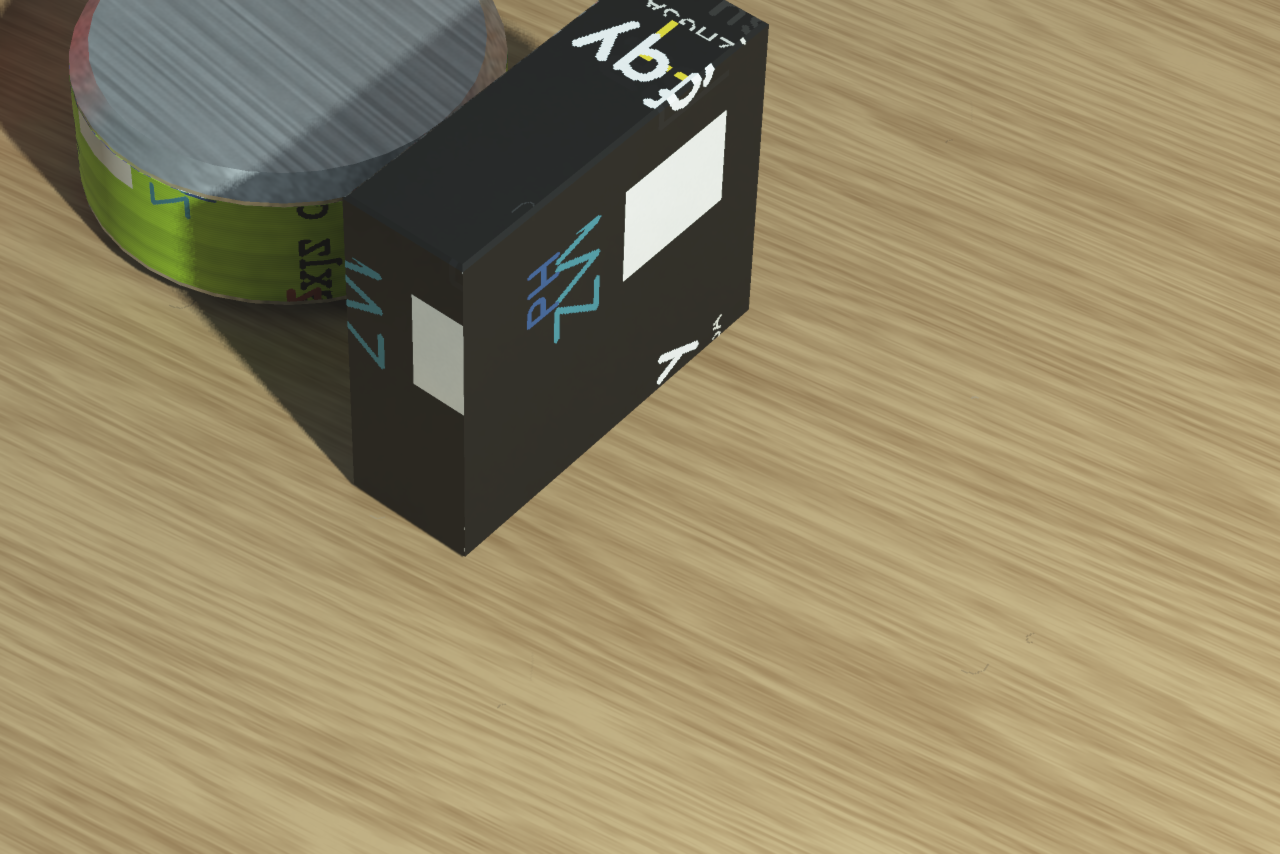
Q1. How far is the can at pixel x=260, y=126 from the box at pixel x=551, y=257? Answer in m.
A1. approx 0.085 m

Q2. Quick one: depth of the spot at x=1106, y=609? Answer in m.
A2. Approximately 0.685 m.

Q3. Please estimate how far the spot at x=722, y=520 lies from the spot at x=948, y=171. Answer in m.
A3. approx 0.106 m

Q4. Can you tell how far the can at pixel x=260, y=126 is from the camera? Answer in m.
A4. The depth is 0.714 m.

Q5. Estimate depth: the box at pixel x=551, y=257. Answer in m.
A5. Roughly 0.657 m from the viewpoint.

